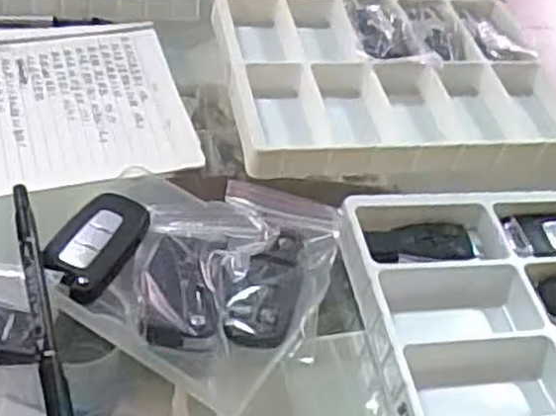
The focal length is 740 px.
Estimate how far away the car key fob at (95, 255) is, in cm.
38.9
